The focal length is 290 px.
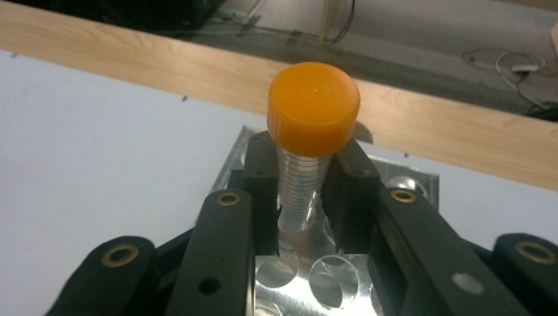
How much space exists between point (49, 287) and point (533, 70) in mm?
1906

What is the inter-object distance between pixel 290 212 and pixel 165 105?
0.20m

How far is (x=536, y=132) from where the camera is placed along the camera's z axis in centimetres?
27.7

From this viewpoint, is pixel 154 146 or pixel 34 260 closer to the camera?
pixel 34 260

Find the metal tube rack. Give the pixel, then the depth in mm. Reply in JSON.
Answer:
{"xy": [329, 277], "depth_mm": 110}

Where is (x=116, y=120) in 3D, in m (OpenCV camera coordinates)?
(-0.142, -0.033, 0.250)

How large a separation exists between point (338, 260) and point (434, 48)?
1.70 metres

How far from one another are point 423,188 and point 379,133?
0.479 ft

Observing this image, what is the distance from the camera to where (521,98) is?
1.28 metres

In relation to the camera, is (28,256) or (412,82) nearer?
(28,256)

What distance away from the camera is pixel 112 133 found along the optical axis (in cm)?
24.2

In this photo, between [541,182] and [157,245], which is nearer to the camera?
[157,245]

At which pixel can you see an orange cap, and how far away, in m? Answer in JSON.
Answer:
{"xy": [313, 108], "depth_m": 0.061}

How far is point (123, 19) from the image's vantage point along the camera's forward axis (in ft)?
4.19

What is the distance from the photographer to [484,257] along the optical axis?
0.06 metres

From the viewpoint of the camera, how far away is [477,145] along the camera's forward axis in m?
0.27

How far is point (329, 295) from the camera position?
0.349 ft

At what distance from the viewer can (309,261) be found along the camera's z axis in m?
0.11

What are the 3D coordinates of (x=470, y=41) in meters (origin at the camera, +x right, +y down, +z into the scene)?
(1.030, -0.626, 1.524)
